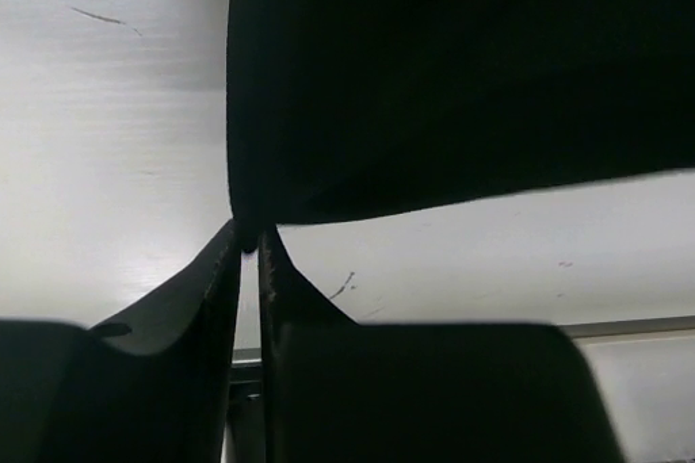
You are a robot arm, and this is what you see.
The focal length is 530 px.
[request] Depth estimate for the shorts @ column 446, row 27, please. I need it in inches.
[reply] 6.3
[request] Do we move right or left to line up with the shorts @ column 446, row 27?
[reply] right
